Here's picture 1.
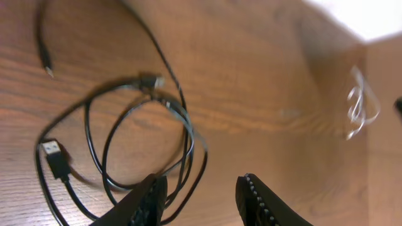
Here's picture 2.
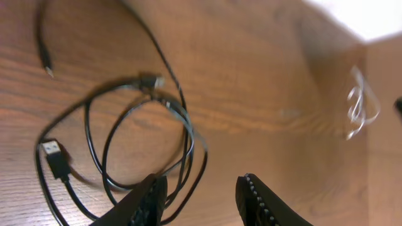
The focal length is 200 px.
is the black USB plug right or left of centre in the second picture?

Left

